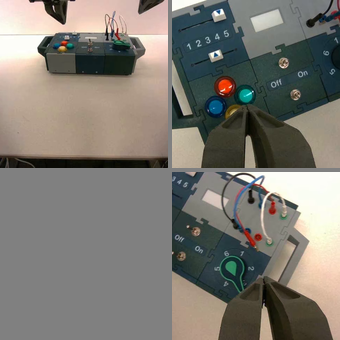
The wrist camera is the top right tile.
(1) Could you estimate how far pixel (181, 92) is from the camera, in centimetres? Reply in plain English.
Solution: The distance from the camera to pixel (181, 92) is 29.7 centimetres.
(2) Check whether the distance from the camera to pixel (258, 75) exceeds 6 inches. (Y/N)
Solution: Y
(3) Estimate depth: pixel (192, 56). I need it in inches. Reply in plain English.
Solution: Pixel (192, 56) appears at a camera distance of 8.4 inches.
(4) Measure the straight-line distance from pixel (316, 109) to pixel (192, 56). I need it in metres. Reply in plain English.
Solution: Measured in 3D, the distance from pixel (316, 109) to pixel (192, 56) is 0.286 metres.
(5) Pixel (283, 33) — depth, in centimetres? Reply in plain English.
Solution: The camera sees pixel (283, 33) at a depth of 24.5 centimetres.
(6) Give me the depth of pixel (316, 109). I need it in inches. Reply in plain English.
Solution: Relative to the camera, pixel (316, 109) sits at a depth of 14.1 inches.
